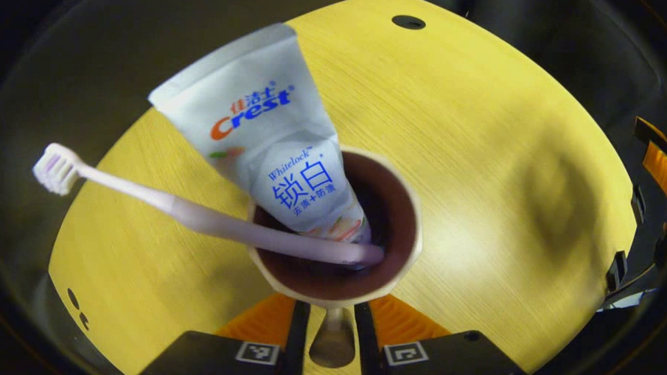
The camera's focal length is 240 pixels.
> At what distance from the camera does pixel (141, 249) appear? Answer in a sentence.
Relative to the camera, pixel (141, 249) sits at a depth of 177 mm.
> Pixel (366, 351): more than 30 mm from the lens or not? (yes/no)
Yes
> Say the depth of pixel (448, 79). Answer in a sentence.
In this image, the depth of pixel (448, 79) is roughly 218 mm.
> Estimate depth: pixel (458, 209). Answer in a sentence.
The estimated depth of pixel (458, 209) from the camera is 183 mm.
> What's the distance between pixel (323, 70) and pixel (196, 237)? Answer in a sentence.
Taking depth into account, pixel (323, 70) and pixel (196, 237) are 226 mm apart.
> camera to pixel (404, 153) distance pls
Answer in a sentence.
Pixel (404, 153) appears at a camera distance of 196 mm.
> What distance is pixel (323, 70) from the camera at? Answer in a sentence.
Seen from the camera, pixel (323, 70) lies at a depth of 223 mm.
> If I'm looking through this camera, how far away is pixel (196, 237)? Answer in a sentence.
Pixel (196, 237) is at a depth of 180 mm.
